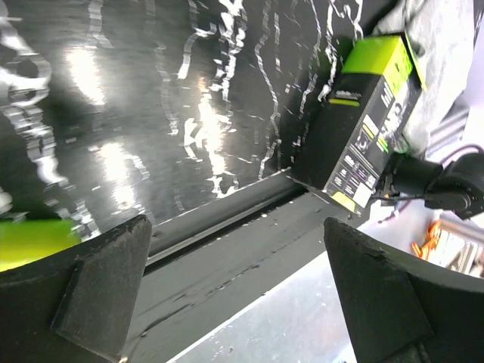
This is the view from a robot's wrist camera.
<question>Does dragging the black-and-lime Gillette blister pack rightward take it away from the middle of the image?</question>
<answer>yes</answer>
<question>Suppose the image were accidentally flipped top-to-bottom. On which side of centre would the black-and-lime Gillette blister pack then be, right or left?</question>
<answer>right</answer>
